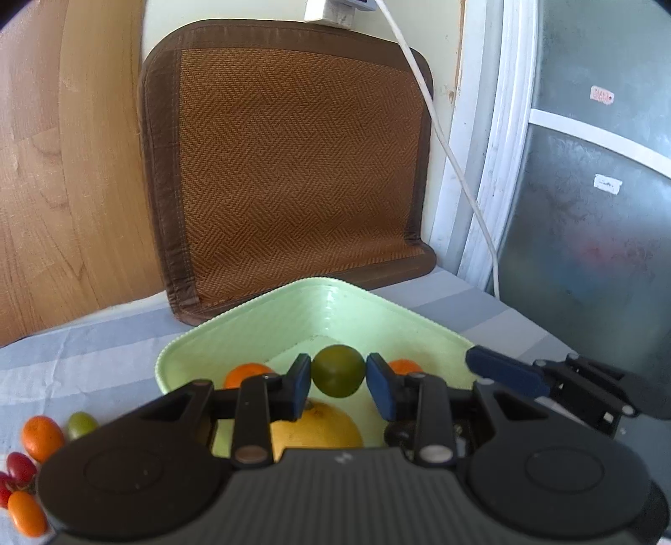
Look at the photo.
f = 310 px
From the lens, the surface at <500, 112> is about 0.380 metres away.
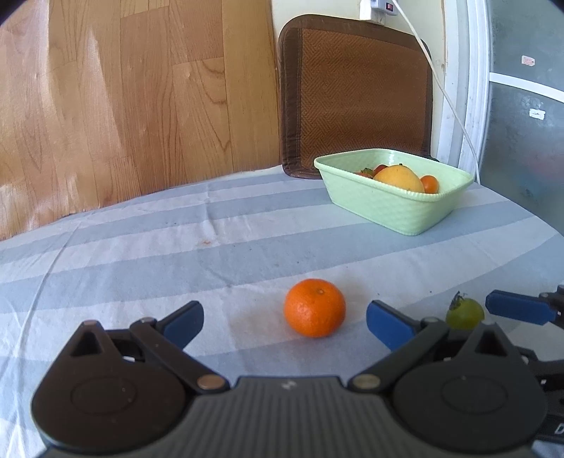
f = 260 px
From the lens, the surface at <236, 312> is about 0.178 metres away.
